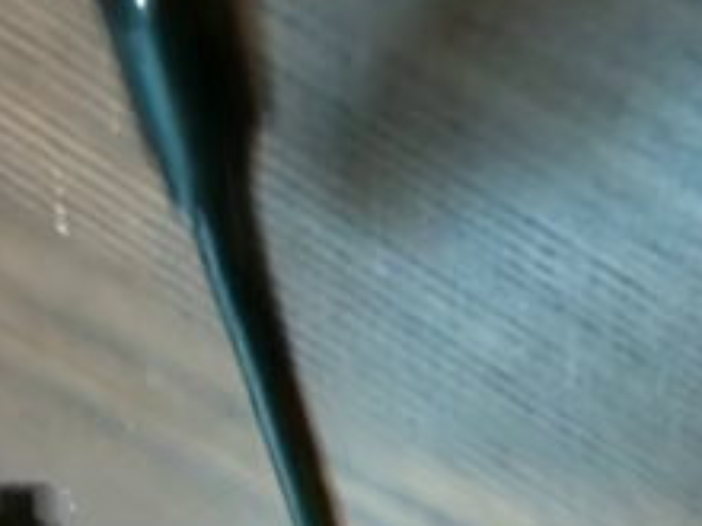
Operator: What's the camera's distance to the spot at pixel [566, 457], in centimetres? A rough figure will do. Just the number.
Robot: 11
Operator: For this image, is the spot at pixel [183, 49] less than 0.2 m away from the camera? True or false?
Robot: True
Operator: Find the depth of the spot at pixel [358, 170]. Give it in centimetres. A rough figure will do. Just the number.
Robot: 10
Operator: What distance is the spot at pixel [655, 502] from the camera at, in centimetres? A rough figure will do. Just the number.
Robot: 11
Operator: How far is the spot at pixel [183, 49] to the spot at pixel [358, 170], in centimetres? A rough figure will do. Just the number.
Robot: 2
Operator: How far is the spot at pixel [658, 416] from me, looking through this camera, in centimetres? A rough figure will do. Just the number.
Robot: 10
